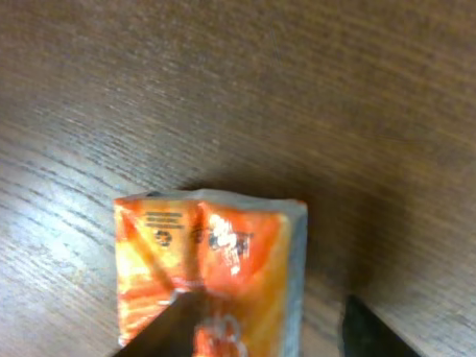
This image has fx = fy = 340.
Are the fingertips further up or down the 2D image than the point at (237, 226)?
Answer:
down
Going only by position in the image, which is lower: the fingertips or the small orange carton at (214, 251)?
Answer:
the fingertips
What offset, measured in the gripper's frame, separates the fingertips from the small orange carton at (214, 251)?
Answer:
0.5 inches to the left, 0.8 inches up, 0.0 inches back
